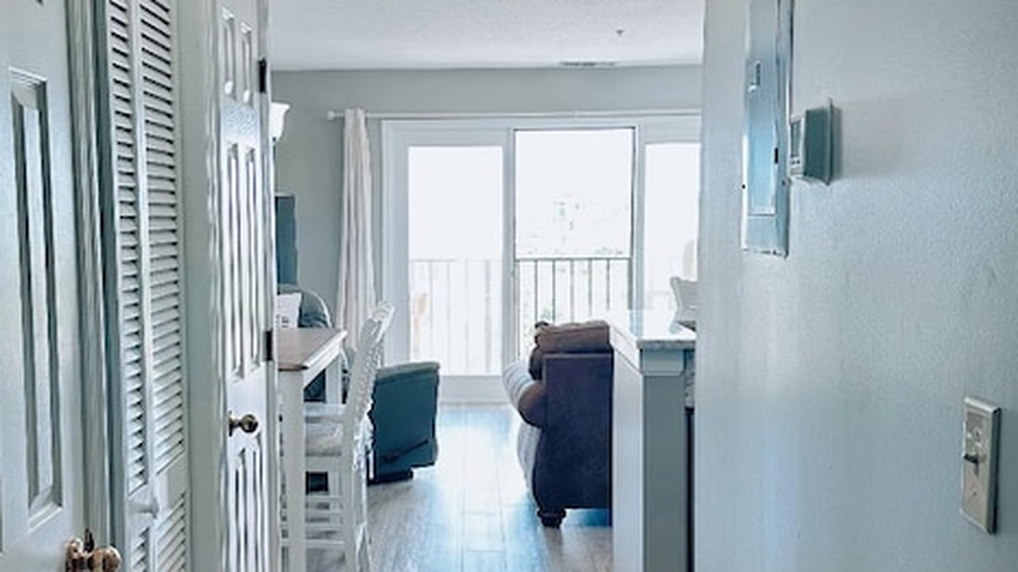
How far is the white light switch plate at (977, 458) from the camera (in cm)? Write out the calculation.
Edges: (981, 400), (976, 529)
True span ≈ 12.0 cm
Span in the image = √((981 − 976)² + (529 − 400)²) = 129 px
Focal length ≈ 1260 px
Depth = focal length × true span ÷ span in the image = 1260 × 12.0 ÷ 129 = 117.2 cm
